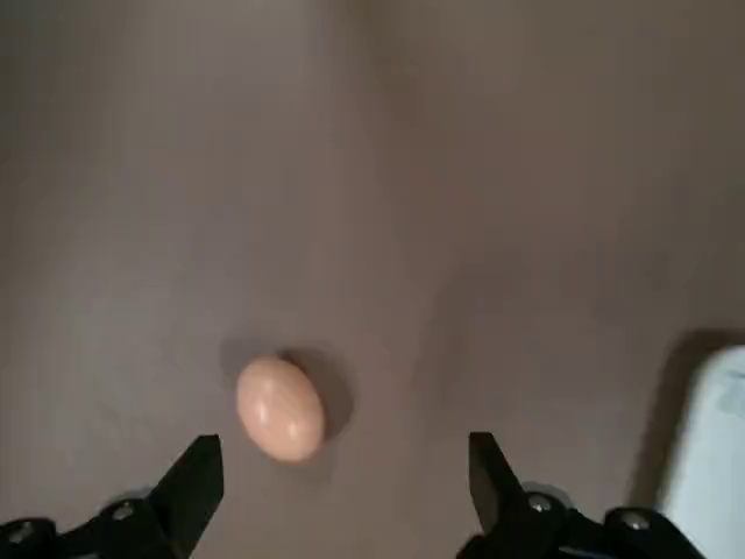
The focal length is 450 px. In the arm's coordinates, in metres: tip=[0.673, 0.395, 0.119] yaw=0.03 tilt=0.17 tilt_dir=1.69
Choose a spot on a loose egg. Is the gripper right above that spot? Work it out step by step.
Loose egg: pixel (279, 409)
Spot straight below the gripper: (363, 383)
Error right in the image ≈ -0.043 m
Error up in the image ≈ -0.008 m
Image right, in the arm's axes = (cos(yaw), sin(yaw)) = (cos(0.03), sin(0.03)) = (1.000, 0.030)
Image up, in the arm's axes = (-sin(yaw), cos(yaw)) = (-0.030, 1.000)
Move = error right × image right + error up × image up = -0.043 × (1.000, 0.030) + (-0.008) × (-0.030, 1.000) = (-0.043, -0.009) m
New position = tip + move = (0.673, 0.395) + (-0.043, -0.009) = (0.630, 0.386) m
Length of the move = √((-0.043)² + (-0.009)²) = 0.044 m
Lined up (within 0.02 m)? 0.044 ≥ 0.02, so no
